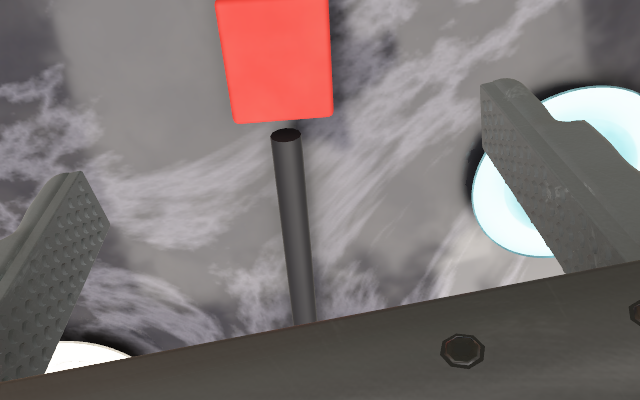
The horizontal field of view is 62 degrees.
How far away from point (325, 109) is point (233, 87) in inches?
1.78

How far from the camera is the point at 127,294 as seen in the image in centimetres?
33.9

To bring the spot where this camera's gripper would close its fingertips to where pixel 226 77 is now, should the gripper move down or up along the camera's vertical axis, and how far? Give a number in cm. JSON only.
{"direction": "up", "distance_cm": 4.6}

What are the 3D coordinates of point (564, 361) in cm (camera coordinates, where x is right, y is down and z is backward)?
(2.5, 1.7, -5.5)

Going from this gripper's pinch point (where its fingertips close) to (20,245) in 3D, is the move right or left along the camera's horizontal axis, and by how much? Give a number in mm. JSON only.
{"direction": "left", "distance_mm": 58}

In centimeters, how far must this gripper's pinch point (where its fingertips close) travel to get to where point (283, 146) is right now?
11.9

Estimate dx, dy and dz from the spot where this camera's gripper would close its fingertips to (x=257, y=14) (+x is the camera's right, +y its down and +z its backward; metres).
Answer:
(-0.017, -0.069, -0.083)

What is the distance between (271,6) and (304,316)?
189 millimetres

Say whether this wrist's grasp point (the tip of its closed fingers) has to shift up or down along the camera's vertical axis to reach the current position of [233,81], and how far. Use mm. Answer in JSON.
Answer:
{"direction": "up", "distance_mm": 44}

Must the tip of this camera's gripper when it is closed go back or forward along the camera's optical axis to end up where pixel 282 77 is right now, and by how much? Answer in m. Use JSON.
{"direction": "forward", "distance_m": 0.100}

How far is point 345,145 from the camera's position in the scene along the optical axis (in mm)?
290

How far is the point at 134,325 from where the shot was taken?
35.5 cm

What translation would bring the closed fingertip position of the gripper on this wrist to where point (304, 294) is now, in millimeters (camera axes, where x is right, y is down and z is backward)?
(1, 69, -175)

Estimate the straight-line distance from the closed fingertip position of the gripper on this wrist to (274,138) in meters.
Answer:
0.123

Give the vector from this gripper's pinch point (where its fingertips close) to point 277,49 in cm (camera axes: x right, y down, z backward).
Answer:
(-0.9, -5.7, -9.2)

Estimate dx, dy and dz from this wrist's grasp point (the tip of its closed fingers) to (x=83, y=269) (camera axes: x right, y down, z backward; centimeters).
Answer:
(-5.2, 3.0, 1.2)

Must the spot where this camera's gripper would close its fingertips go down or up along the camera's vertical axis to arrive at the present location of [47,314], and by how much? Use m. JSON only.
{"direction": "down", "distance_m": 0.038}

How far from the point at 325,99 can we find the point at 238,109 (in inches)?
1.67

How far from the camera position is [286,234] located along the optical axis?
0.303 metres

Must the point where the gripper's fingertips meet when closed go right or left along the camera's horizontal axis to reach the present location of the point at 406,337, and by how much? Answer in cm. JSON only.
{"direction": "right", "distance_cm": 2.0}
